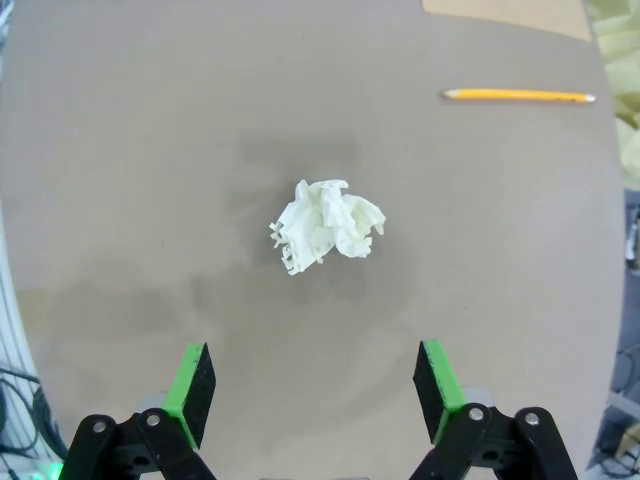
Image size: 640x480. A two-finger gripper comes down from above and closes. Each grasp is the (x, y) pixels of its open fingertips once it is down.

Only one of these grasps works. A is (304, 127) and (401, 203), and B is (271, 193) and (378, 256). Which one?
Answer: B

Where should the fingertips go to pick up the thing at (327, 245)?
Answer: [[291, 285], [355, 172]]

